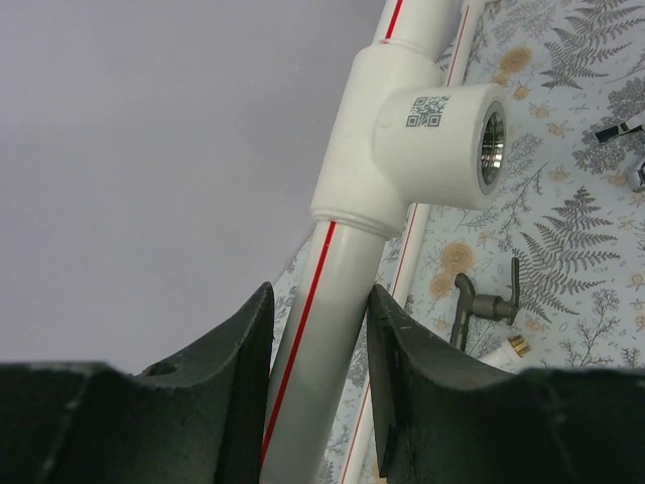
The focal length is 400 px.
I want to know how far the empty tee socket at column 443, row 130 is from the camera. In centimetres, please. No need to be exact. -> 11 centimetres.
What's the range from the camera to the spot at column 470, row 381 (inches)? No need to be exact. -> 3 inches.
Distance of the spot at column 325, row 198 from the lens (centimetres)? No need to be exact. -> 13 centimetres.
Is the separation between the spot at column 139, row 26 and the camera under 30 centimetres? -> No.
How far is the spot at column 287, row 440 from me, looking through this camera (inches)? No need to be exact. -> 5 inches.
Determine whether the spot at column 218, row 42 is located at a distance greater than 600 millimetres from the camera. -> No.
